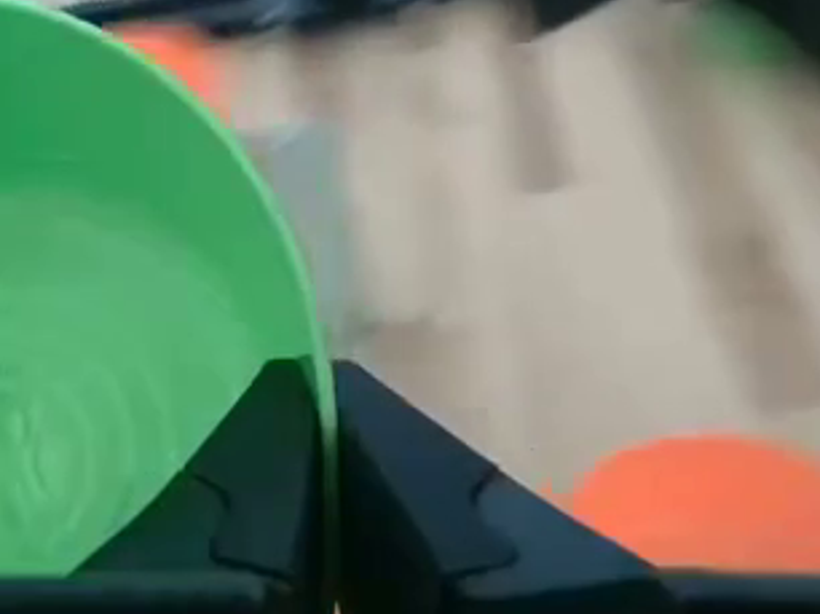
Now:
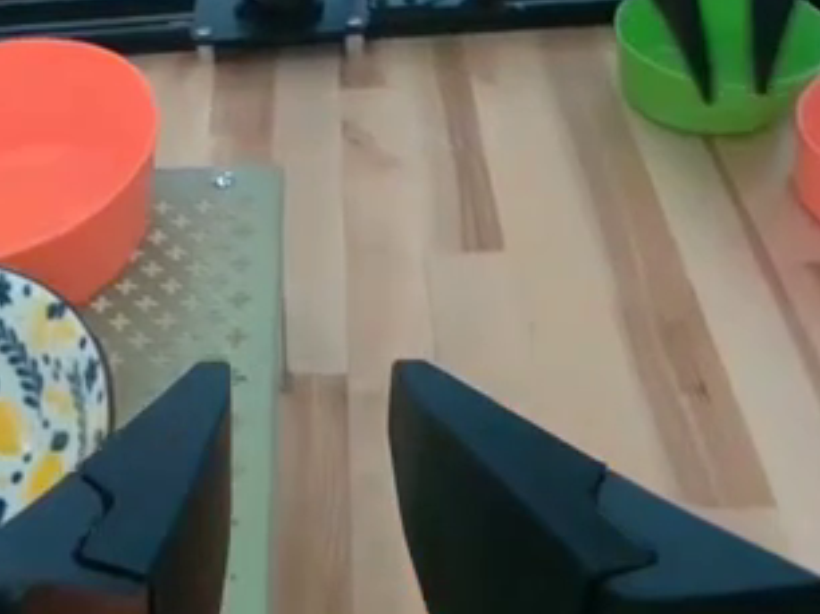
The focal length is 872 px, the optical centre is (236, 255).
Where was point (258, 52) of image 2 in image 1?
[321, 27]
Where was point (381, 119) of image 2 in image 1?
[446, 78]
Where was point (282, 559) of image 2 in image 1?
hidden
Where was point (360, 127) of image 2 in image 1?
[426, 88]
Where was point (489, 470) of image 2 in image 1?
on the gripper
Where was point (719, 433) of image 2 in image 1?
[793, 340]
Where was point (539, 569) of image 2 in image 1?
on the gripper
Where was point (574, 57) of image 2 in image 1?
out of view
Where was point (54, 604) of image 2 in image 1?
on the gripper
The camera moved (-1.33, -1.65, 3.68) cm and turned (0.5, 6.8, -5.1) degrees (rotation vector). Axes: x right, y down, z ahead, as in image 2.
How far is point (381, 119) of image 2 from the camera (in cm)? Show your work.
Match in image 1: (446, 78)
Lens distortion: small
Without the rotation = (446, 78) rotated by (-0.5, -6.8, 5.1) degrees = (353, 104)
Disparity in x = 353 − 381 = -28 px
Pixels from centre = 353 − 236 = 117 px
Depth = (focal length × move right − pixels from centre × move ahead) ÷ disparity = (872 × (-1.33) − 117 × 3.68) ÷ (-28) = (-1159.76 − 430.56) ÷ (-28) = -1590.32 ÷ (-28) = 56.8 cm
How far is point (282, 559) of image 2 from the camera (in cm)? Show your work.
Match in image 1: hidden, so can't triangulate
Estimated depth ≈ 37.0 cm
